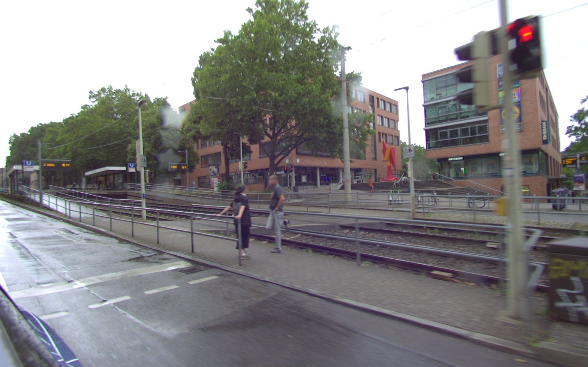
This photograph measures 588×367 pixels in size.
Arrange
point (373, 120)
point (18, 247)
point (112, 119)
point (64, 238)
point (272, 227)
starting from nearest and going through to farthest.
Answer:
point (272, 227), point (18, 247), point (64, 238), point (373, 120), point (112, 119)

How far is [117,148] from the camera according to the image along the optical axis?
51.2 meters

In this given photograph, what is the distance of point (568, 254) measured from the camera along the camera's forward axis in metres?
6.82

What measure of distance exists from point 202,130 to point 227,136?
4.54m

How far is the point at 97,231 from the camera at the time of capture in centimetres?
1081

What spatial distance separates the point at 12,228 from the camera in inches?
501

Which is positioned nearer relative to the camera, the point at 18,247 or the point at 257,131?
the point at 18,247

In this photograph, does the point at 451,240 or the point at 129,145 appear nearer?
the point at 451,240

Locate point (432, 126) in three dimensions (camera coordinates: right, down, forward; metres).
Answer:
(19.13, -7.32, 40.81)

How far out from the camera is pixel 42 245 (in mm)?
8651

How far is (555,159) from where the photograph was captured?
155 ft

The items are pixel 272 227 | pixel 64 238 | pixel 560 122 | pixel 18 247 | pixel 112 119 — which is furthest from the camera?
pixel 560 122

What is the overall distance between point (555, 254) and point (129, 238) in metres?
11.5

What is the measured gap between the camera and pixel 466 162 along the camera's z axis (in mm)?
39849

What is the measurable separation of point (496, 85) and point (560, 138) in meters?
82.6

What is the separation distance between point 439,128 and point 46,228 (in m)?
41.4

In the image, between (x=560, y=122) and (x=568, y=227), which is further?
(x=560, y=122)

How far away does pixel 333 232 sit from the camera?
36.5ft

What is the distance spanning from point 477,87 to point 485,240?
713cm

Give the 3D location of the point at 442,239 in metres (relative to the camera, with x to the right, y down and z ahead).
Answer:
(4.46, 1.63, 8.88)

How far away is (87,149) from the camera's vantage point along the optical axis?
4819cm

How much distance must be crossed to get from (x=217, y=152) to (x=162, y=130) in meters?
11.4

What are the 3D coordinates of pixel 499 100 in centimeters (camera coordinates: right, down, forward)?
(234, -88, 339)
